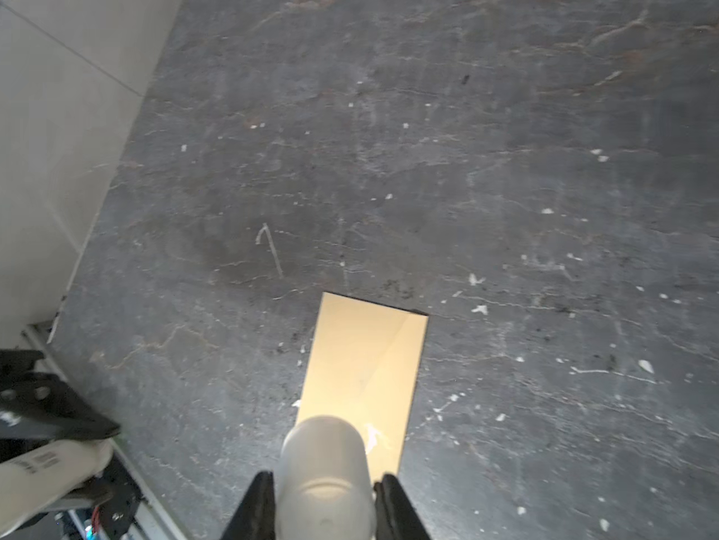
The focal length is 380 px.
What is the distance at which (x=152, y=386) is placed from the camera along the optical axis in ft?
1.536

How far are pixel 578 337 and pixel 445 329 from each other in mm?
97

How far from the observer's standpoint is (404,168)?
0.376 m

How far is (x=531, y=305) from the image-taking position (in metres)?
0.311

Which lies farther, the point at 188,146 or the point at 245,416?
the point at 188,146

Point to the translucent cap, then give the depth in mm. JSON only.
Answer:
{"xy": [324, 497], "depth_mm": 85}

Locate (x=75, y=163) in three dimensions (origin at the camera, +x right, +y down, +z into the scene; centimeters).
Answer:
(-49.5, -17.3, 61.2)

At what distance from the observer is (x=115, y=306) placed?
529mm

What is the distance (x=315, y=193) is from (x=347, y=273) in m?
0.096

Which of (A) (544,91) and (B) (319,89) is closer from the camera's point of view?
(A) (544,91)

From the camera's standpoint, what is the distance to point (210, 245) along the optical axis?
18.45 inches

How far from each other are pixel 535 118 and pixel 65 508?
409mm

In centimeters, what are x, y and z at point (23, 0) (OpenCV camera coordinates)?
(-47.5, -35.7, 49.4)

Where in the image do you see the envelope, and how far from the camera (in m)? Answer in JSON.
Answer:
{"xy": [366, 363], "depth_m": 0.355}

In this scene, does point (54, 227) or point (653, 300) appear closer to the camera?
point (653, 300)

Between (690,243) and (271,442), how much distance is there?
1.259 feet

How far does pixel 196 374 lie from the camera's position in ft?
1.447

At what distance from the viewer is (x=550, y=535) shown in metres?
0.280

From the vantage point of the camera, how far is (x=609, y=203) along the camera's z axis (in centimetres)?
30.2
